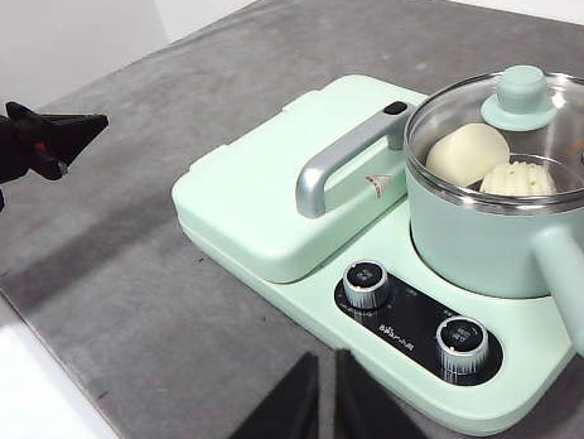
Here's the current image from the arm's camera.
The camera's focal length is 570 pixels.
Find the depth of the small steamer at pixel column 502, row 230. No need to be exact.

The depth is 14 in.

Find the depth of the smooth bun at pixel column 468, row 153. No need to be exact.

The depth is 17 in.

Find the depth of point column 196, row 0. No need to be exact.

The depth is 59 in.

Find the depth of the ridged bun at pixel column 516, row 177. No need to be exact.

The depth is 16 in.

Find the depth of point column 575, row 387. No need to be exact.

The depth is 15 in.

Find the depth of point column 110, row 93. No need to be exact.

The depth is 35 in.

